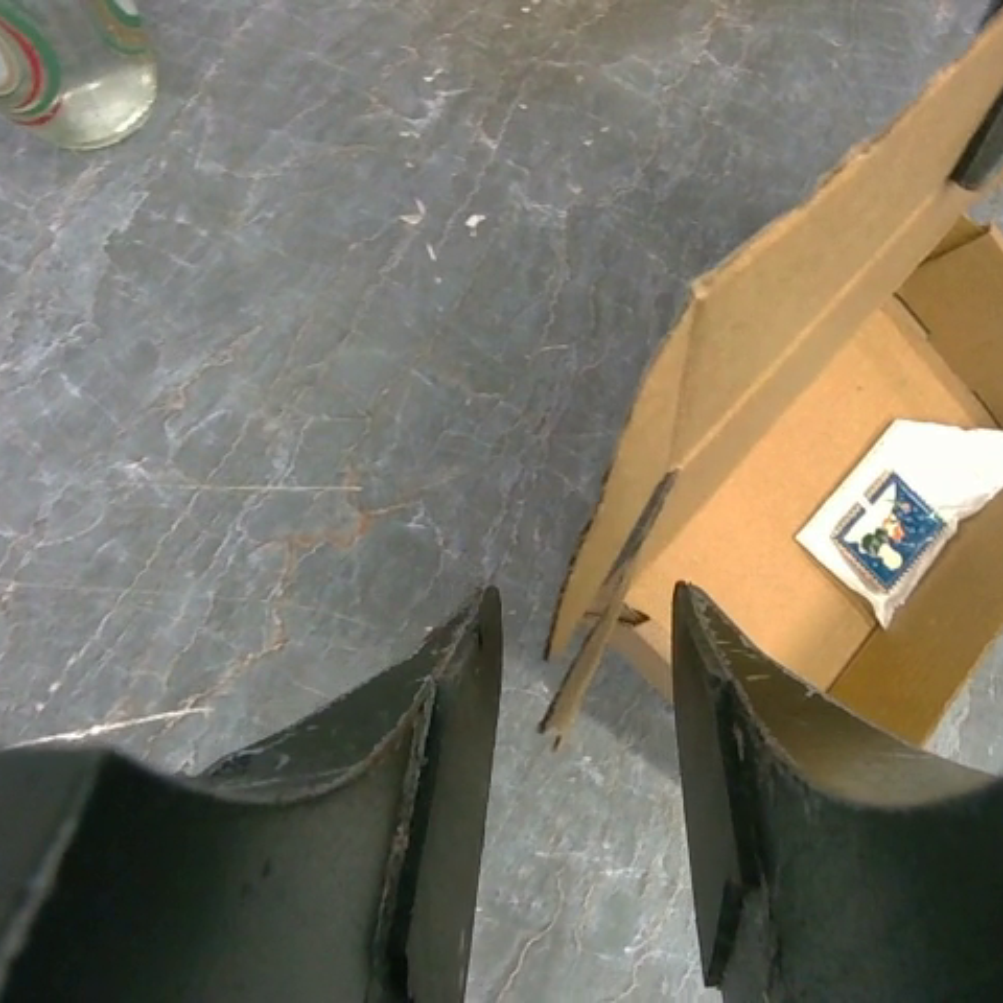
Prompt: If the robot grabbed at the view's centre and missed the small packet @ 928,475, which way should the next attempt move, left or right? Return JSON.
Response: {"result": "right"}

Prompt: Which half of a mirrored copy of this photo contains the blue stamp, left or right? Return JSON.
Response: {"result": "left"}

